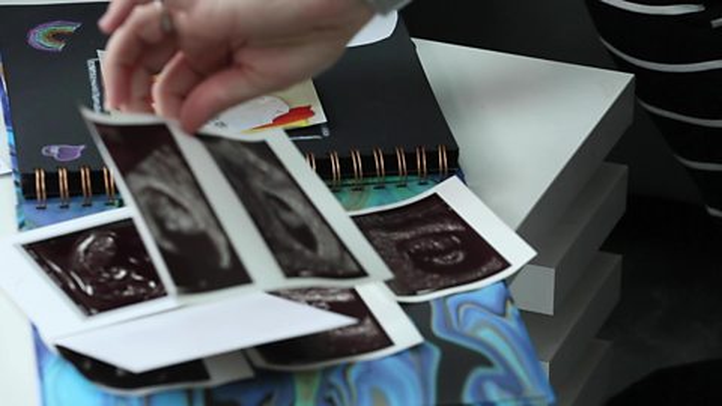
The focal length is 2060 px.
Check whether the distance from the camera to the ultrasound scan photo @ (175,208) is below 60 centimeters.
no
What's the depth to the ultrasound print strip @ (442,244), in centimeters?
100.5 centimeters from the camera.
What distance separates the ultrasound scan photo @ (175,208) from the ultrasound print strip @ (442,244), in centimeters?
Best guess: 14.8 centimeters.
